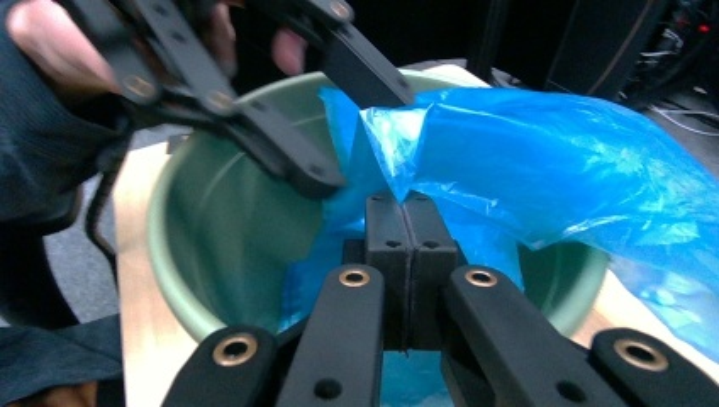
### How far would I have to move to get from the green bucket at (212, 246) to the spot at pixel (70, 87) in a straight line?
11.3 cm

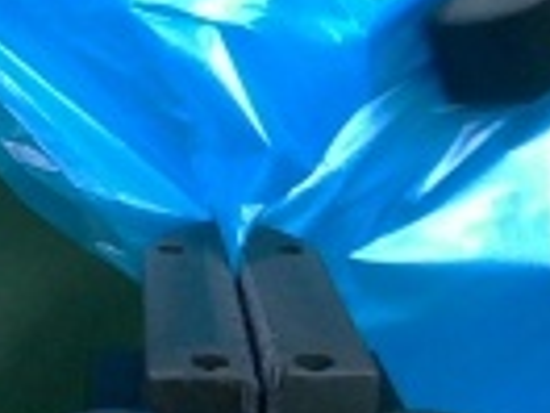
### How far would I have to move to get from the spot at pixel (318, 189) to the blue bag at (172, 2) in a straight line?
2.9 cm

